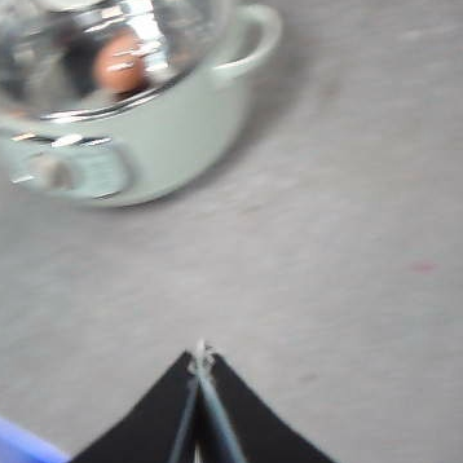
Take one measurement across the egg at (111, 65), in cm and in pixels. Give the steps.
Real size ≈ 4.5 cm
Edge pixels: (94, 69), (141, 59)
Size in pixels = √((141 - 94)² + (69 - 59)²) = 48 px
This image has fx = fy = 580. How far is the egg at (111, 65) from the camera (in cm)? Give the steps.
Distance from the camera = focal length · real size / size in pixels = 580 · 4.5 / 48 = 54.4 cm
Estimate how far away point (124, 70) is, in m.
0.527
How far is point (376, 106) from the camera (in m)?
0.563
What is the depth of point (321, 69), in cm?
59.6
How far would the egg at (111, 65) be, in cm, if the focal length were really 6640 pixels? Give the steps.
Distance from the camera = focal length · real size / size in pixels = 6640 · 4.5 / 48 = 622.5 cm
